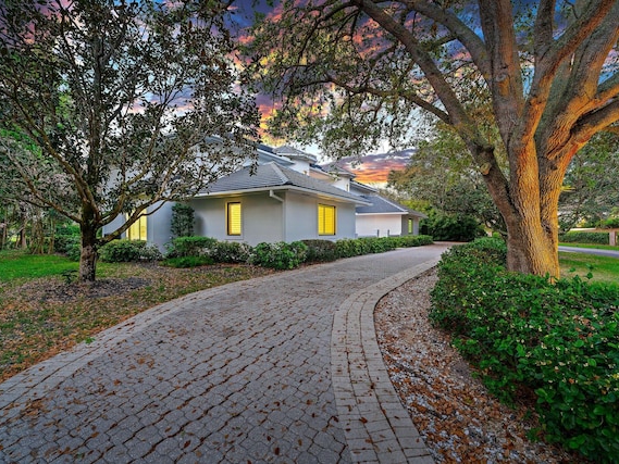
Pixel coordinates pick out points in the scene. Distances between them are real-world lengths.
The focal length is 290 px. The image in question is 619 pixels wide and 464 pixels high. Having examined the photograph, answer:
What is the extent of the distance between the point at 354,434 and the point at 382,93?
6069 mm

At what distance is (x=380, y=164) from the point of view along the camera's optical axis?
32.7 metres

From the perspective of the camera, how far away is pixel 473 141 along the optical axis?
16.2 ft

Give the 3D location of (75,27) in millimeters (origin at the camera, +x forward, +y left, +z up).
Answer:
(6063, 4728, 4141)

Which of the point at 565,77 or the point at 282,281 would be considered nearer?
the point at 565,77

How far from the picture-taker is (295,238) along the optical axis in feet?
41.1

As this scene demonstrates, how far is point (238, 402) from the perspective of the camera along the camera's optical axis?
271 centimetres

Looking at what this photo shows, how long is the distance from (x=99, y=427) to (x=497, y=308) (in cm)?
379

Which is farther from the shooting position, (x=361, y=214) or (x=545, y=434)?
(x=361, y=214)

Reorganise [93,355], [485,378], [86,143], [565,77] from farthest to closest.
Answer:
[86,143] > [565,77] > [93,355] > [485,378]

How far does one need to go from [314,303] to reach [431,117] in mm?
7056

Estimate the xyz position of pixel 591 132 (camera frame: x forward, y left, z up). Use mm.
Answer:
(4430, -4363, 1548)

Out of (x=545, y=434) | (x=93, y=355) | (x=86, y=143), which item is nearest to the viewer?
(x=545, y=434)

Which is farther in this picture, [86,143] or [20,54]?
[86,143]

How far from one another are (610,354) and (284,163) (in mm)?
19823

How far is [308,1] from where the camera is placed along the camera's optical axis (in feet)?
21.8

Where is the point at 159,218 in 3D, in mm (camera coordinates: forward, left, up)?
(13932, 7017, 610)

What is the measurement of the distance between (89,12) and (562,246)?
35.9m

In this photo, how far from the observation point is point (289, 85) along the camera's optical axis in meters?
7.55

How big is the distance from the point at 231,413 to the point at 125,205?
773 cm

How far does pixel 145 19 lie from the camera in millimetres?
6555

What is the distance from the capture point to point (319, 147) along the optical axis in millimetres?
9151

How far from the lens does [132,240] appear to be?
1373 cm
